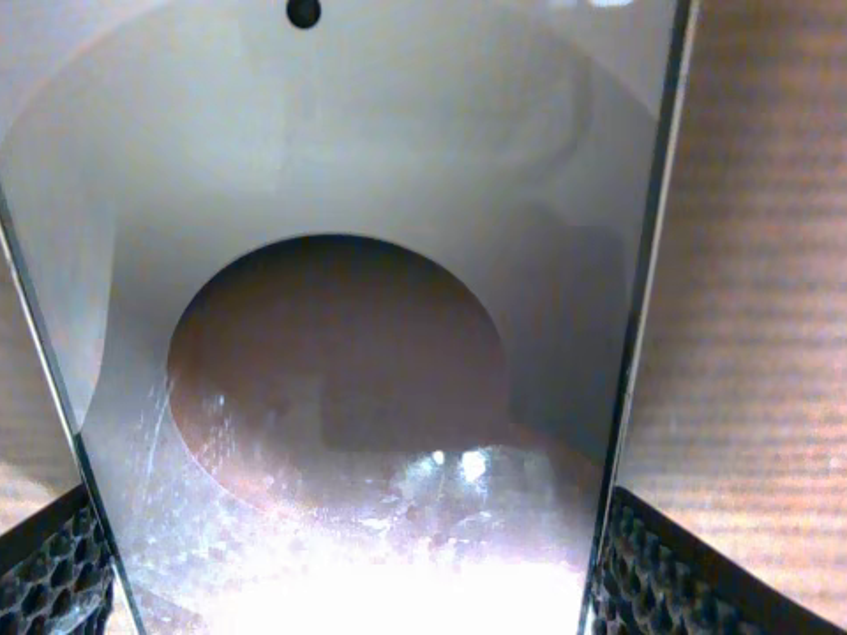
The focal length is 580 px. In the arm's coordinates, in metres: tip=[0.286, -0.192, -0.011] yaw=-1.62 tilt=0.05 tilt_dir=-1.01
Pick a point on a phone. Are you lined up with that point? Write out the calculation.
Phone: pixel (325, 191)
Where the gripper would land: (350, 521)
Gap right in the image ≈ -0.004 m
Gap up in the image ≈ 0.055 m
Image right, in the arm's axes = (cos(yaw), sin(yaw)) = (cos(-1.62), sin(-1.62)) = (-0.049, -0.999)
Image up, in the arm's axes = (-sin(yaw), cos(yaw)) = (0.999, -0.049)
Move = gap right × image right + gap up × image up = -0.004 × (-0.049, -0.999) + 0.055 × (0.999, -0.049) = (0.055, 0.001) m
New position = tip + move = (0.286, -0.192) + (0.055, 0.001) = (0.341, -0.191) m
Distance to move = √(0.055² + 0.001²) = 0.055 m
Lined up (within 0.02 m)? 0.055 ≥ 0.02, so no
